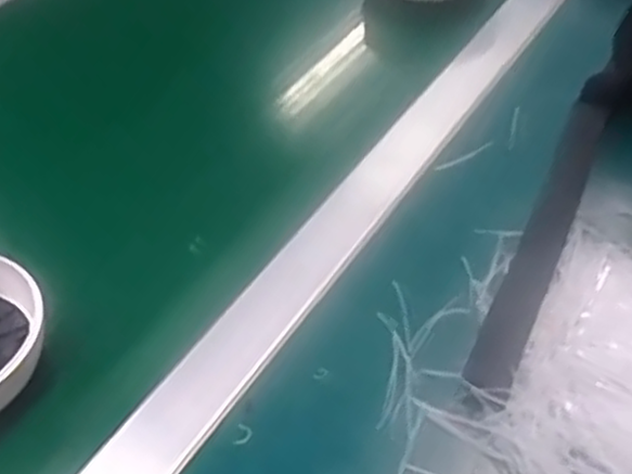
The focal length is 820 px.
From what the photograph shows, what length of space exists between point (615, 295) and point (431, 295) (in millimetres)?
99

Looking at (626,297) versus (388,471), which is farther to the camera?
(626,297)

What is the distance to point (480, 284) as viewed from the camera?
19.21 inches

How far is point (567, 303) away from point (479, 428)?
0.329ft

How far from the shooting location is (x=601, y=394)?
16.41 inches

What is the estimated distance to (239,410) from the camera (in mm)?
414

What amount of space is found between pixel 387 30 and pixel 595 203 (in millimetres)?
314

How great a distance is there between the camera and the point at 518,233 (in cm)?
52.6

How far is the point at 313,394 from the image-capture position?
0.426 m

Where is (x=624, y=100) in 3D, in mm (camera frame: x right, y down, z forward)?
(214, -94, 596)

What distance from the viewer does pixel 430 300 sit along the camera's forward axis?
1.563 ft

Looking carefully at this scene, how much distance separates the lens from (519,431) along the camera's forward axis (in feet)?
1.336

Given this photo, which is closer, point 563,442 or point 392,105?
point 563,442

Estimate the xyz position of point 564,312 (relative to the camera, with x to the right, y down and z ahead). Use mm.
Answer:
(135, 42, 461)

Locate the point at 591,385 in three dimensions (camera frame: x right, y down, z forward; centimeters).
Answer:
(13.7, 7.5, 42.0)

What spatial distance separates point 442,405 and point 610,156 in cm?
24.4

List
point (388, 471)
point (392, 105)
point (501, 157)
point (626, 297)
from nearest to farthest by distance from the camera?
1. point (388, 471)
2. point (626, 297)
3. point (501, 157)
4. point (392, 105)

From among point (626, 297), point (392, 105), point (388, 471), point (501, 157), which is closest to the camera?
point (388, 471)

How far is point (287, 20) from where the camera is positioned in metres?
1.596

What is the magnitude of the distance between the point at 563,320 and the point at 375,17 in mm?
415

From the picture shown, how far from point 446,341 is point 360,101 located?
0.474 metres

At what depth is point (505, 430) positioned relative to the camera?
40.8 cm
